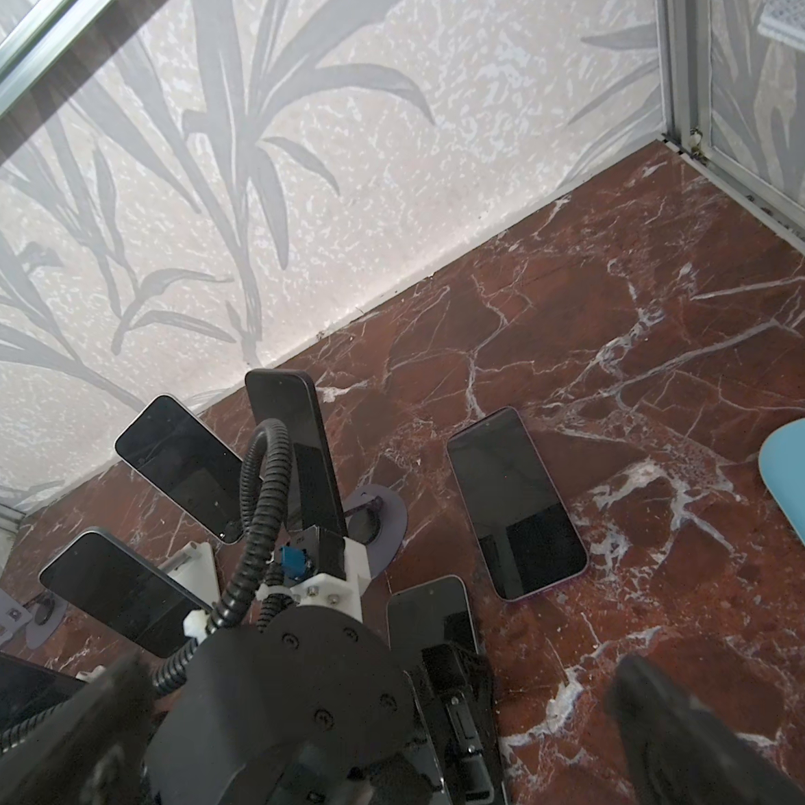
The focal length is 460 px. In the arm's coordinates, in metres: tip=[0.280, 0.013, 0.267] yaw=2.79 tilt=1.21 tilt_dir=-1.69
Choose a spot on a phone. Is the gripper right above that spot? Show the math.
Phone: at (526, 534)
Going straight down, the gripper lands at: (610, 764)
Gap right in the image ≈ -0.020 m
Gap up in the image ≈ 0.133 m
Image right, in the arm's axes = (cos(yaw), sin(yaw)) = (cos(2.79), sin(2.79)) = (-0.939, 0.344)
Image up, in the arm's axes = (-sin(yaw), cos(yaw)) = (-0.344, -0.939)
Move = gap right × image right + gap up × image up = -0.020 × (-0.939, 0.344) + 0.133 × (-0.344, -0.939) = (-0.027, -0.132) m
New position = tip + move = (0.280, 0.013) + (-0.027, -0.132) = (0.253, -0.119) m
Distance to move = √((-0.027)² + (-0.132)²) = 0.135 m
Lined up (within 0.02 m)? 0.135 ≥ 0.02, so no
